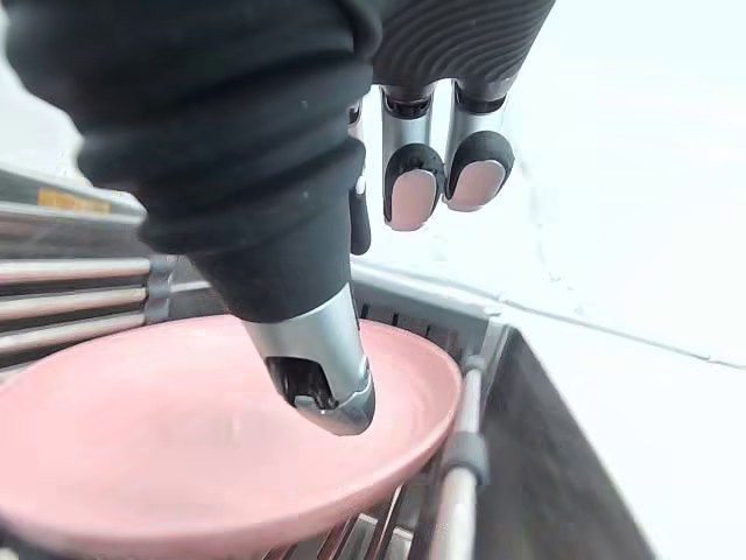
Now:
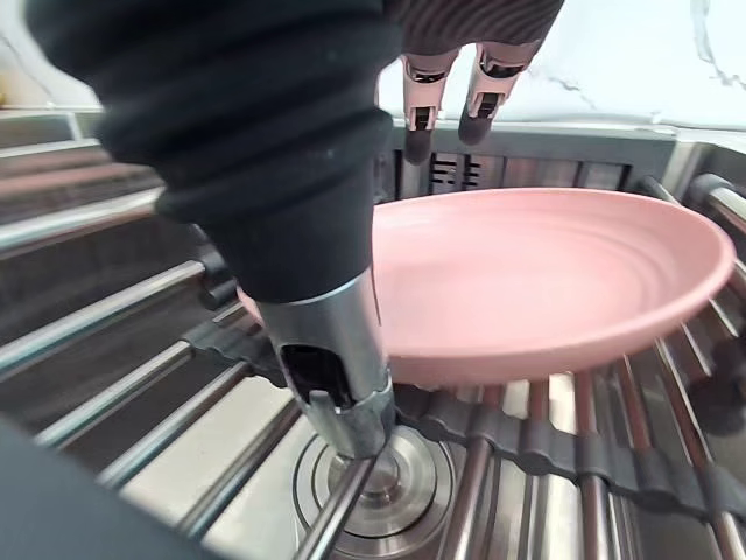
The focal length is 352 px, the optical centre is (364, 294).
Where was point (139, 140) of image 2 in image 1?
on the gripper
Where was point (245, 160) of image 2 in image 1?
on the gripper
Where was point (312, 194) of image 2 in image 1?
on the gripper
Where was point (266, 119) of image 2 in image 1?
on the gripper
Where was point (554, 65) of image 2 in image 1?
hidden
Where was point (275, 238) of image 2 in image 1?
on the gripper
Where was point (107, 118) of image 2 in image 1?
on the gripper
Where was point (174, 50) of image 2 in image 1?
on the gripper
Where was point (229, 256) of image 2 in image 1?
on the gripper
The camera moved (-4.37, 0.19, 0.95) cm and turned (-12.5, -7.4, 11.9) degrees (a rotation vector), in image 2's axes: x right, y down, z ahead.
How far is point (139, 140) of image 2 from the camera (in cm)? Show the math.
Match in image 1: it moves with the camera, so can't triangulate
Depth by eye ≈ 3.9 cm
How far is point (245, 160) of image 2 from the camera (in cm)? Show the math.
Match in image 1: it moves with the camera, so can't triangulate
Depth by eye ≈ 4.1 cm
